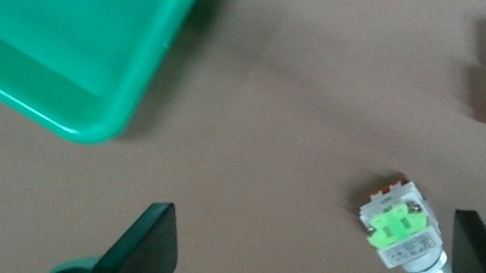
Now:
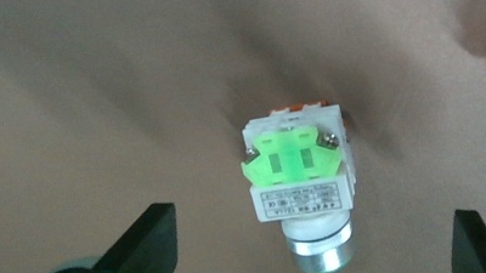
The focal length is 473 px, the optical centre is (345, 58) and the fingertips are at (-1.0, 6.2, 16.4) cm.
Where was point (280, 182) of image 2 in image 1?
[394, 242]
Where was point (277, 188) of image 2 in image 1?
[393, 246]
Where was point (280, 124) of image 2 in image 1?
[381, 205]
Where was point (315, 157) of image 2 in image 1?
[410, 221]
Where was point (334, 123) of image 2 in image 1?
[414, 195]
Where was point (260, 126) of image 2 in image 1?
[369, 210]
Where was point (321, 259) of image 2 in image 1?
out of view
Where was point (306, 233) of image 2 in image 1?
[420, 266]
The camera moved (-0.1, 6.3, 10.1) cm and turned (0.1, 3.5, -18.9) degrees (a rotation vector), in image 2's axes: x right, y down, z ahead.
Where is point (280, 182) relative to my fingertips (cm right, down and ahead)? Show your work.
Match in image 1: (394, 242)
Lens distortion: small
Corrected for the turn = (394, 242) rotated by (-0.1, -3.5, 18.9) degrees = (303, 244)
Shift in y = 244 − 182 = 62 px
Pixels from centre = 244 − 58 = 186 px
Depth = (focal length × move down − pixels from centre × move ahead) / shift = (473 × 6.3 − 186 × 10.1) / 62 = (2979.9 − 1878.6) / 62 = 1101.3 / 62 = 17.8 cm
Right of the camera = (x − centre x) × depth / focal length = (280 − 345) × 17.8 / 473 = -2.4 cm
Down from the camera = (y − centre y) × depth / focal length = (182 − 58) × 17.8 / 473 = 4.7 cm
Offset = (right, down, depth) − fingertips = (-2.4, 4.7, 17.8) − (-1.0, 6.2, 16.4) = (-1.4, -1.5, 1.4) cm
Would the fingertips close on that exact spot? maybe
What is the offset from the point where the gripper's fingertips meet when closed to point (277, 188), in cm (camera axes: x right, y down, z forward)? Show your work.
Match in image 1: (393, 246)
Lens distortion: small
Corrected for the turn = (393, 246) rotated by (-0.1, -3.5, 18.9) degrees = (301, 248)
Shift in y = 248 − 188 = 60 px
Pixels from centre = 248 − 58 = 190 px
Depth = (focal length × move down − pixels from centre × move ahead) / shift = (473 × 6.3 − 190 × 10.1) / 60 = (2979.9 − 1919) / 60 = 1060.9 / 60 = 17.7 cm
Right of the camera = (x − centre x) × depth / focal length = (277 − 345) × 17.7 / 473 = -2.5 cm
Down from the camera = (y − centre y) × depth / focal length = (188 − 58) × 17.7 / 473 = 4.9 cm
Offset = (right, down, depth) − fingertips = (-2.5, 4.9, 17.7) − (-1.0, 6.2, 16.4) = (-1.5, -1.3, 1.3) cm
Would the fingertips close on that exact spot? maybe
